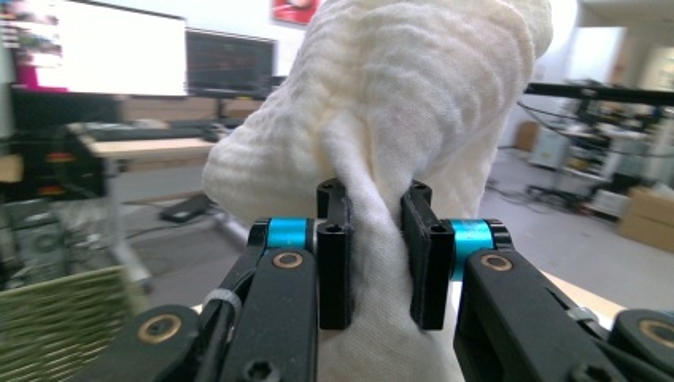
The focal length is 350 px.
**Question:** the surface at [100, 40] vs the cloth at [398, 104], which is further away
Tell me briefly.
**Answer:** The surface at [100, 40], I'd say.

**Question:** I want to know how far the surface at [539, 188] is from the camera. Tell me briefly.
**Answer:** Around 3.47 meters.

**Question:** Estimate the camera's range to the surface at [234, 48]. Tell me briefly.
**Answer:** Estimated at 1.83 meters.

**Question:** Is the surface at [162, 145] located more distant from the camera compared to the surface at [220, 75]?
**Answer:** No

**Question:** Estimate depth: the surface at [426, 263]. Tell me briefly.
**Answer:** Looks like 0.08 meters.

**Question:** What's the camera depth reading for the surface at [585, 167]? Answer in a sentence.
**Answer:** It's about 3.69 meters away.

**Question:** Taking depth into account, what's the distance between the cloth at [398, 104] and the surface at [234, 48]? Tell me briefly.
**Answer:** About 1.96 meters apart.

